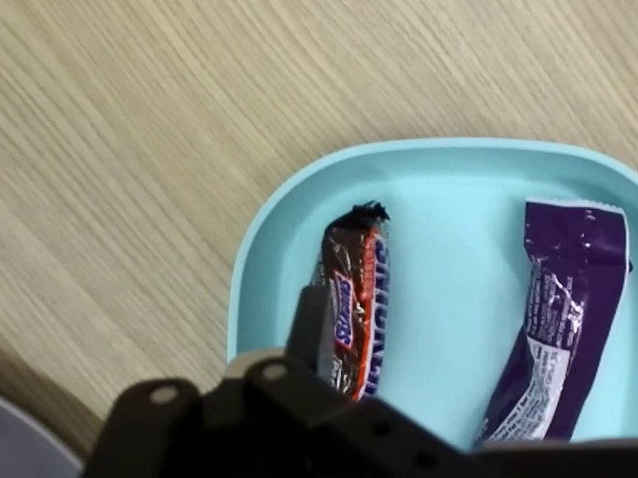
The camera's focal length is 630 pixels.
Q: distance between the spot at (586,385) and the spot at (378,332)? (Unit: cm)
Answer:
approximately 8.7 cm
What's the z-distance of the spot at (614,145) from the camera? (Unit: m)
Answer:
approximately 0.256 m
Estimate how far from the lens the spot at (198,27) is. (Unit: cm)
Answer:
approximately 25.9 cm
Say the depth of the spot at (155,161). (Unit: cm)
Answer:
approximately 26.8 cm
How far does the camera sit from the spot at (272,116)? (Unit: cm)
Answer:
approximately 26.2 cm
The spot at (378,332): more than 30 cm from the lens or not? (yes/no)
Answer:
no
